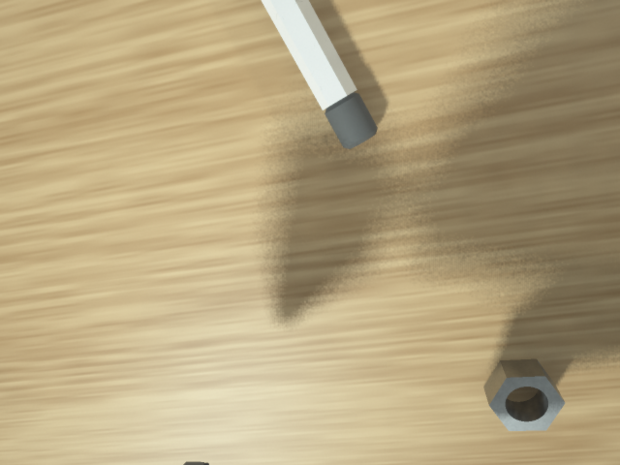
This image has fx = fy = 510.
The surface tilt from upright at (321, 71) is 90°.
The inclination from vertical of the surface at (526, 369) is 0°.
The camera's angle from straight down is 19°.
